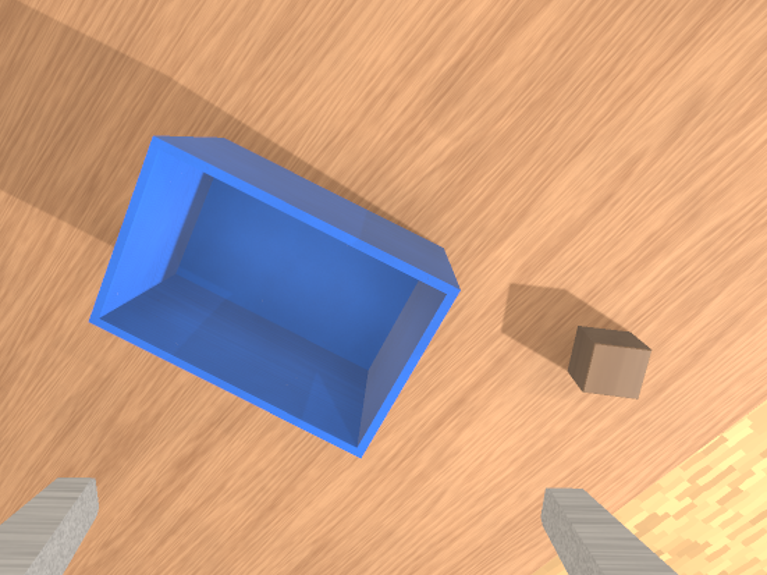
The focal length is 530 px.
The separation between the fingertips and the bin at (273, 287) measures 20.1 cm.
The forward distance from the fingertips along the gripper's pointing direction to the block is 15.3 cm.
Compared with the fingertips, the block sits off to the side by 13.4 cm to the right.
The arm's lateral step to align the jaws with the point at (639, 357) is 14.7 cm to the right.
The straight-line distance between the gripper tips and the point at (209, 366) is 13.9 cm.
Measured sideways from the fingers, the position of the point at (280, 430) is 2.7 cm to the left.
